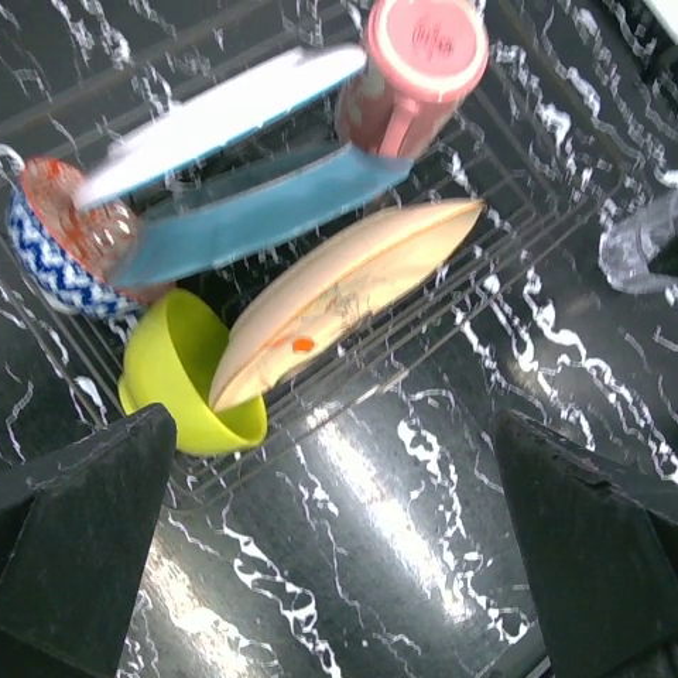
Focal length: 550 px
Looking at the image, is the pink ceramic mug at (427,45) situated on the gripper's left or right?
right
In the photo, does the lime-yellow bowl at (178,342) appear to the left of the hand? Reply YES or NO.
YES
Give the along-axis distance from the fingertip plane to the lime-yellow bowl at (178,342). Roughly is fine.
approx. 5 in
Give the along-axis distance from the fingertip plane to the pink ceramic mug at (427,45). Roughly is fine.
approx. 12 in
